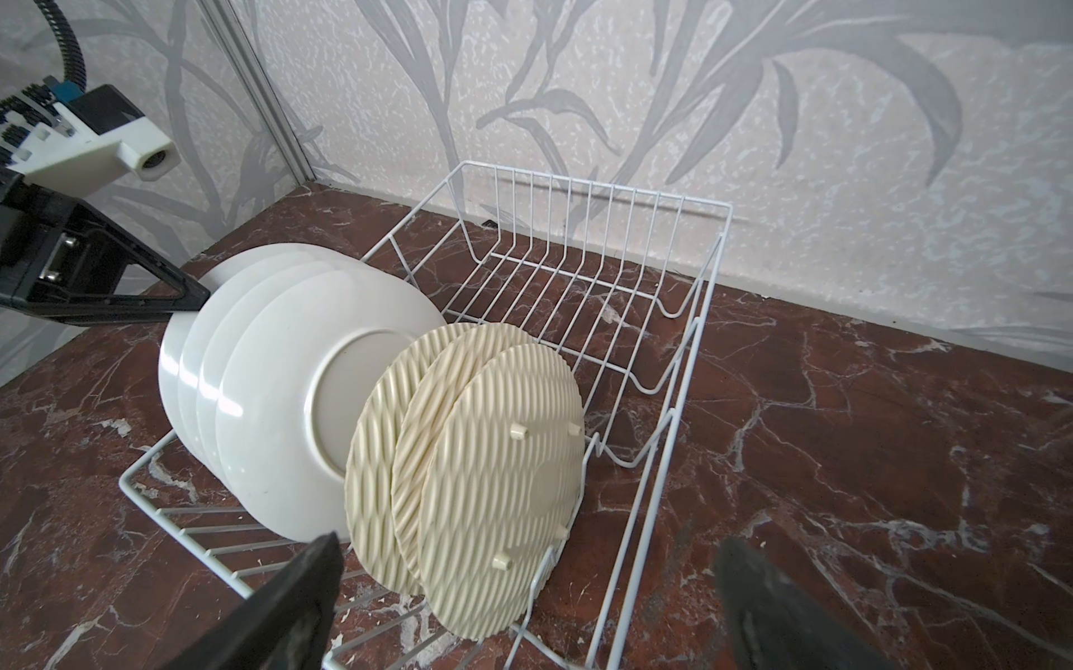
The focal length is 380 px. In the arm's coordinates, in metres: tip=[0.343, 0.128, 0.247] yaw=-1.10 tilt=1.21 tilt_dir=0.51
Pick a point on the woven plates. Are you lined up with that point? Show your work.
Woven plates: pixel (493, 464)
Going straight down, the gripper lands at: (557, 654)
Gap right in the image ≈ -0.028 m
Gap up in the image ≈ 0.067 m
Image right, in the arm's axes = (cos(yaw), sin(yaw)) = (cos(-1.10), sin(-1.10)) = (0.454, -0.891)
Image up, in the arm's axes = (-sin(yaw), cos(yaw)) = (0.891, 0.454)
Move = gap right · image right + gap up · image up = -0.028 · (0.454, -0.891) + 0.067 · (0.891, 0.454) = (0.047, 0.055) m
Goal = tip + move = (0.343, 0.128) + (0.047, 0.055) = (0.390, 0.183) m
Length of the move = √(0.047² + 0.055²) = 0.072 m
Lined up (within 0.02 m)? 0.072 ≥ 0.02, so no
